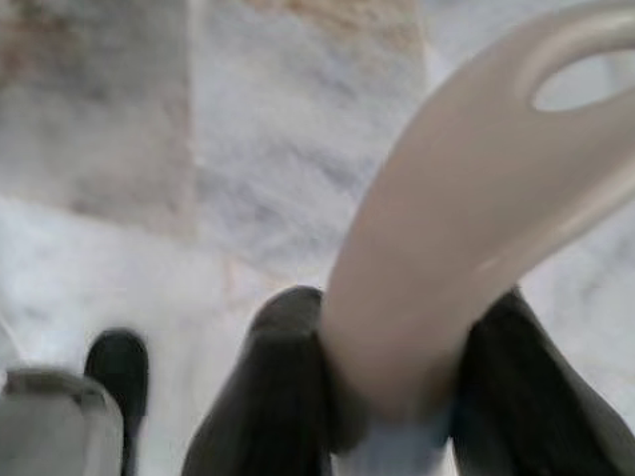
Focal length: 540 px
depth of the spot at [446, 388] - 7.3 cm
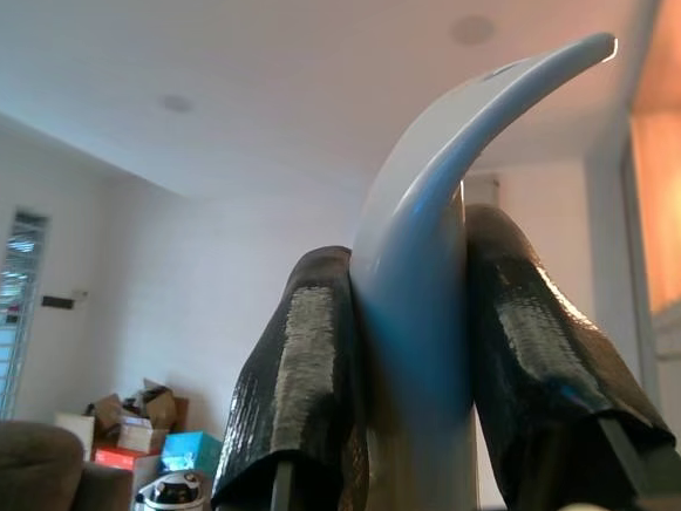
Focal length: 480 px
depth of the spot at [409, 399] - 7.6 cm
